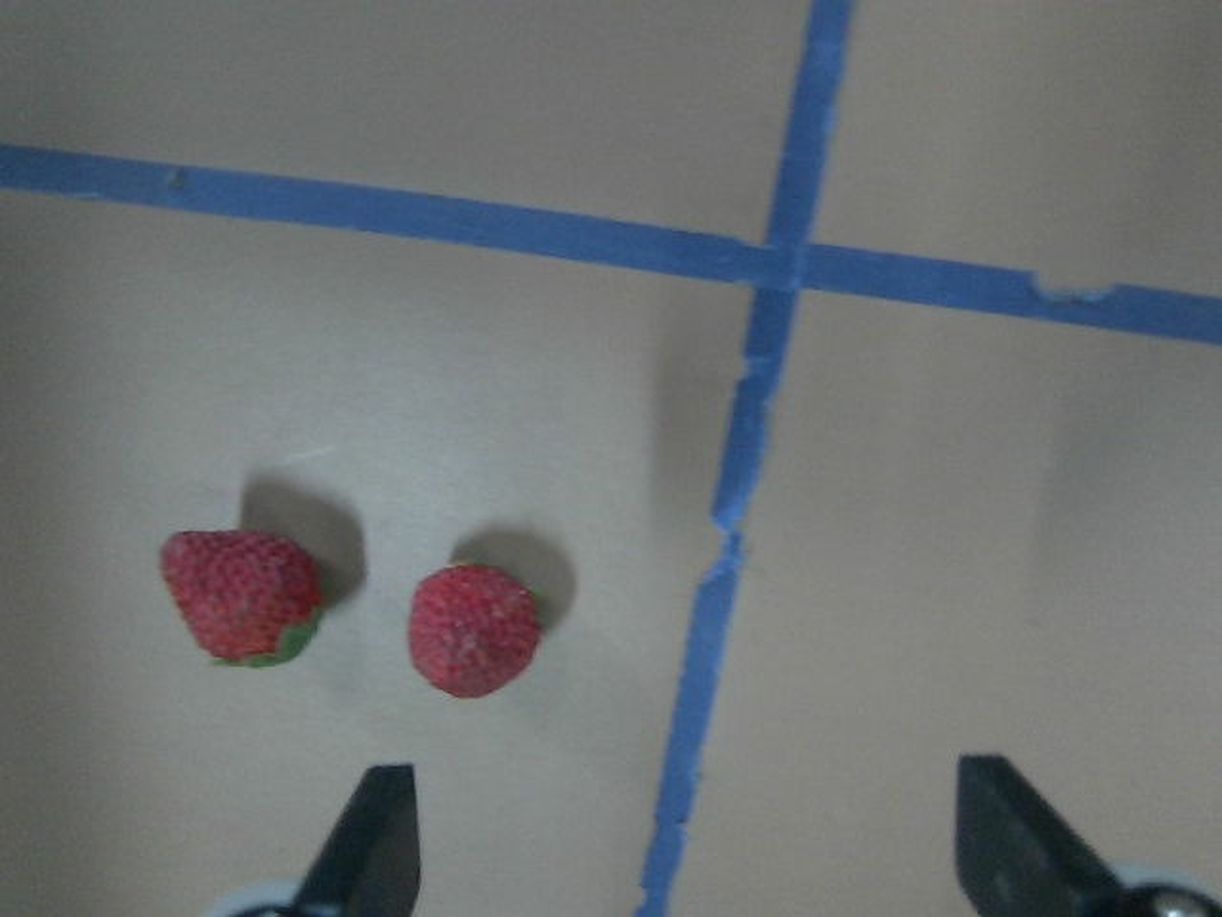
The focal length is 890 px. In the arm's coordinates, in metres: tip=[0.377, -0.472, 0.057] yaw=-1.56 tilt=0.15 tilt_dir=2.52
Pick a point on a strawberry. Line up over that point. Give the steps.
Strawberry: at (243, 587)
Spot straight below the gripper: (686, 638)
Gap right in the image ≈ -0.099 m
Gap up in the image ≈ 0.022 m
Image right, in the arm's axes = (cos(yaw), sin(yaw)) = (cos(-1.56), sin(-1.56)) = (0.011, -1.000)
Image up, in the arm's axes = (-sin(yaw), cos(yaw)) = (1.000, 0.011)
Move = gap right · image right + gap up · image up = -0.099 · (0.011, -1.000) + 0.022 · (1.000, 0.011) = (0.021, 0.099) m
Goal = tip + move = (0.377, -0.472) + (0.021, 0.099) = (0.398, -0.373) m
Length of the move = √(0.021² + 0.099²) = 0.101 m
Already lined up (within 0.02 m)? 0.101 ≥ 0.02, so no
